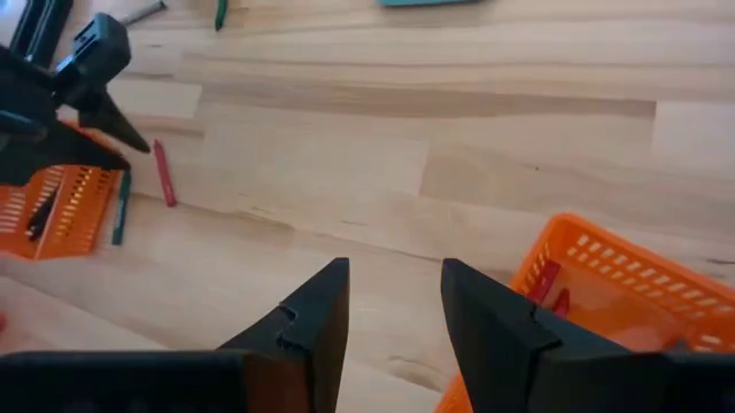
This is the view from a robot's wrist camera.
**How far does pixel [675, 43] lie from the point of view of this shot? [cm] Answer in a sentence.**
I'd say 25.8 cm.

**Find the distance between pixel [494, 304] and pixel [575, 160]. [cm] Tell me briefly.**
Around 23.3 cm.

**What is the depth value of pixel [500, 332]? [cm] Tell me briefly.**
Depth: 7.0 cm.

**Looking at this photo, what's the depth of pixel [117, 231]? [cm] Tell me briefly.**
Estimated at 40.6 cm.

